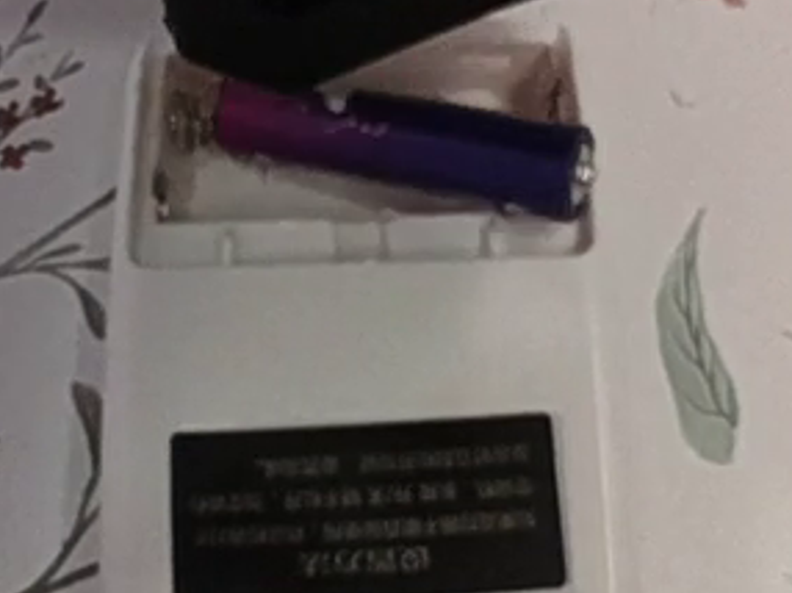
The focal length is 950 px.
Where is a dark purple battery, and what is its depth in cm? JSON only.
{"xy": [375, 137], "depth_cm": 9.9}
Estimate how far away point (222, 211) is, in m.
0.10
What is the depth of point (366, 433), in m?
0.09
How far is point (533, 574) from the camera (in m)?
0.08
